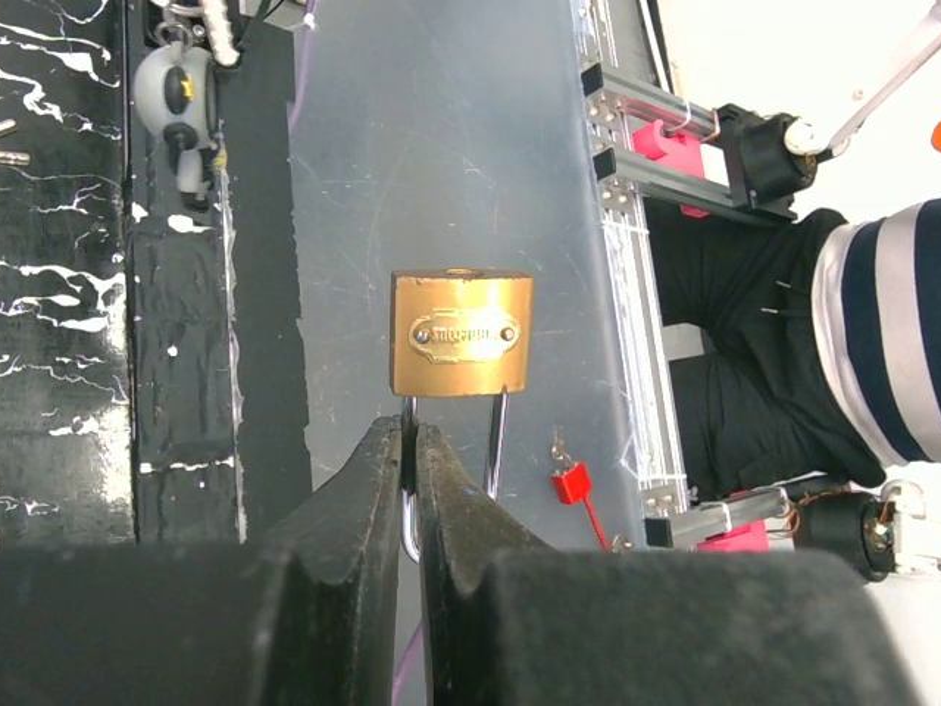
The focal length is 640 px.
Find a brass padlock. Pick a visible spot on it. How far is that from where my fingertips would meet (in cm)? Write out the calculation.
Where the fingertips would meet: at (406, 435), depth ~ 14.9 cm
Brass padlock: at (460, 337), depth ~ 13.2 cm
Ahead = object depth - fingertip depth = 13.2 - 14.9 = -1.7 cm
Right of the fingertips ~ 1.2 cm
Down from the fingertips ~ -2.2 cm
Straight-line distance = sqrt(ahead**2 + right**2 + down**2) = sqrt((-1.7)**2 + 1.2**2 + (-2.2)**2) = 3.0 cm
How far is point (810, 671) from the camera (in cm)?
3.0
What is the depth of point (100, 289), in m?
0.401
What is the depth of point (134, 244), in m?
0.420
